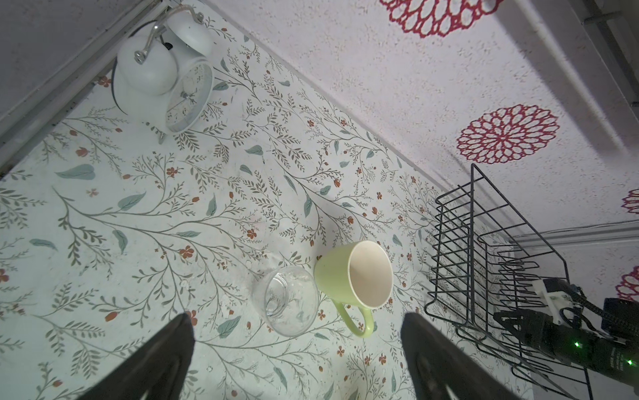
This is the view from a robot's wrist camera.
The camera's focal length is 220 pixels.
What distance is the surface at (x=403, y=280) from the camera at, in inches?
17.7 in.
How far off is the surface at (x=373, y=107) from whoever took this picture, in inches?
20.5 in.
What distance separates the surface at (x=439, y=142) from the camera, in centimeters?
55.4 cm.
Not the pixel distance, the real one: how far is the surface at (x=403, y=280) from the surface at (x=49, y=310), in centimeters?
51.0 cm.
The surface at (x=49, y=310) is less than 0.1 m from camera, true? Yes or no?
No.
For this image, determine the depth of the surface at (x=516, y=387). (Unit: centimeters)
52.4 cm.
